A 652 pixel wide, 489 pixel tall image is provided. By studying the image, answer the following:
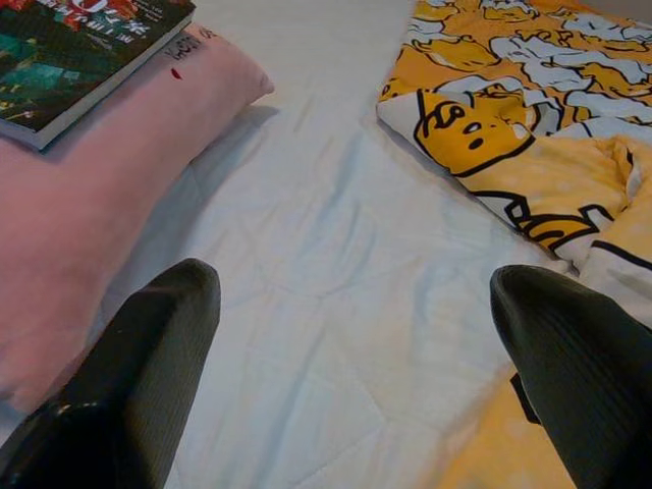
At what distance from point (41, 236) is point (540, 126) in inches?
19.55

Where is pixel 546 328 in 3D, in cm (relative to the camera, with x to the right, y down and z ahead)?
(4.2, 1.7, 7.8)

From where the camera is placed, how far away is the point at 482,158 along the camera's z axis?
378 mm

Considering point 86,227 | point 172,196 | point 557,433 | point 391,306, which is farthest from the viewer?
point 172,196

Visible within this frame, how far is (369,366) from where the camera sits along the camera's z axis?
0.839 ft

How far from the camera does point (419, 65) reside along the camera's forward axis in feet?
2.001

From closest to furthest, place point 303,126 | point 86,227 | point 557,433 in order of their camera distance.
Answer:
point 557,433
point 86,227
point 303,126

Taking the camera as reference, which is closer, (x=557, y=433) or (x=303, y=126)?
(x=557, y=433)

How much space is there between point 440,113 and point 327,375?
0.949 ft

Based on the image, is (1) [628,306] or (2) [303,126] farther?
(2) [303,126]

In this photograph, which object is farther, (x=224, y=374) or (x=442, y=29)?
(x=442, y=29)

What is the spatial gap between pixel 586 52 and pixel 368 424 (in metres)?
0.787

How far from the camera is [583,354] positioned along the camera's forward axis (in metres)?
0.068

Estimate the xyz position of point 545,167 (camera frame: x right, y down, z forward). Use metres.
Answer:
(0.194, -0.064, 0.363)

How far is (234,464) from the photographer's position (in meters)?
0.219

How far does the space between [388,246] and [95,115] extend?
223 mm

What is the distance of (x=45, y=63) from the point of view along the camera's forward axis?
0.814ft

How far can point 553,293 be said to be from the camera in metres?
0.079

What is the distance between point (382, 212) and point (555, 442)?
11.71 inches

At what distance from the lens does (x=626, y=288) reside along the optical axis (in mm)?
269

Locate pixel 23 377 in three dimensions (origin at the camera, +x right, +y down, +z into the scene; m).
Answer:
(-0.133, 0.061, 0.185)

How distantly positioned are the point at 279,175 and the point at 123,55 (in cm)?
16.5

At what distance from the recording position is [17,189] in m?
0.206
